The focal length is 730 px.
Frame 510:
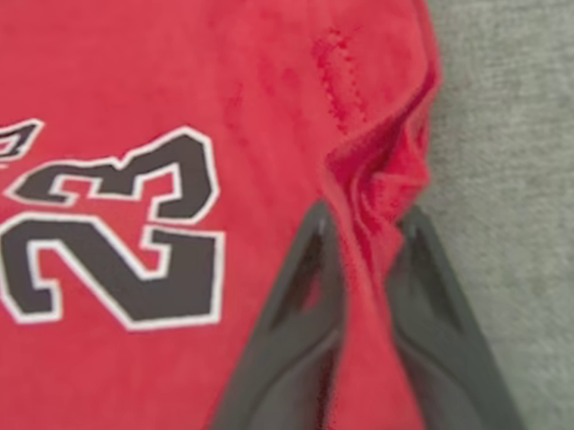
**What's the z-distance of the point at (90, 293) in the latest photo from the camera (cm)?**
9.8

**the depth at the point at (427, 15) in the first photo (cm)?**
11.1

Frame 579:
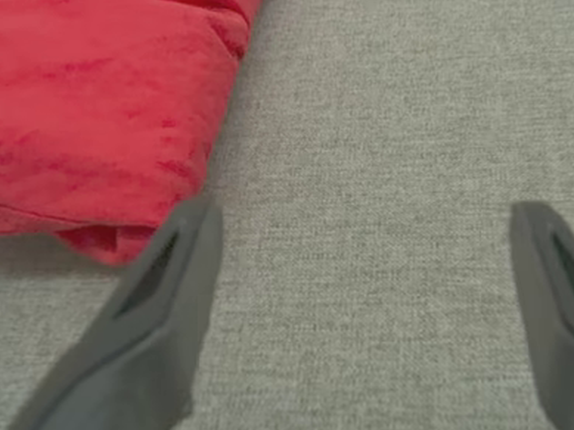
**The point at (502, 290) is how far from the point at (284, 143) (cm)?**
7.9

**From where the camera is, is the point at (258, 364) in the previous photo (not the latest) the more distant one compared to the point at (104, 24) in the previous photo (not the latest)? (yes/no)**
No.

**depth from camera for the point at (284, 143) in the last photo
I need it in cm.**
21.5

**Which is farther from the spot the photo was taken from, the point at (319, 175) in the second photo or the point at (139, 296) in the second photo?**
point at (319, 175) in the second photo

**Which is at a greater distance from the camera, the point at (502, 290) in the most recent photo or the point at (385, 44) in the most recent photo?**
point at (385, 44) in the most recent photo

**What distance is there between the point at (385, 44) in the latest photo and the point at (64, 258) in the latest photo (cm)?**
11.9

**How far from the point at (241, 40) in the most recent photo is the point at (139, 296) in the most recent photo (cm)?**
15.2

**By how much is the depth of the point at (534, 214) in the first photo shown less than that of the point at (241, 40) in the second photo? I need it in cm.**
13.2

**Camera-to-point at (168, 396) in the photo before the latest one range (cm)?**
8.9

